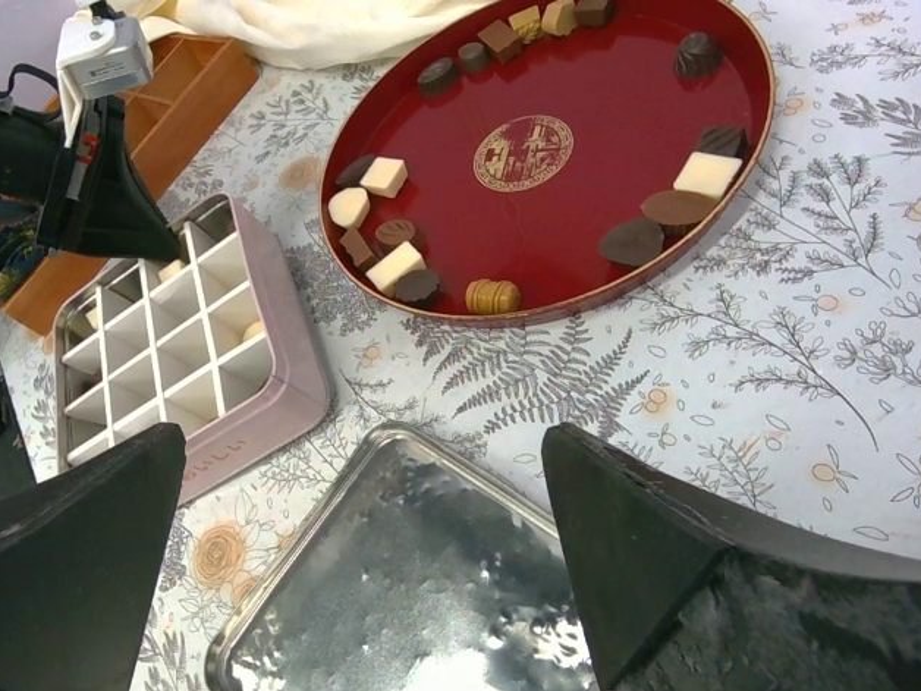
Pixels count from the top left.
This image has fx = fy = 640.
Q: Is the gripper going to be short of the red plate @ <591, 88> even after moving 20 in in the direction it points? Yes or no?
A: no
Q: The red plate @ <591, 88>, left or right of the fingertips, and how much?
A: About 15.9 cm to the right.
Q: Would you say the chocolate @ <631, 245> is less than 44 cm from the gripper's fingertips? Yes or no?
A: yes
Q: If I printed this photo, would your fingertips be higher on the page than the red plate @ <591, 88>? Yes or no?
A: No.
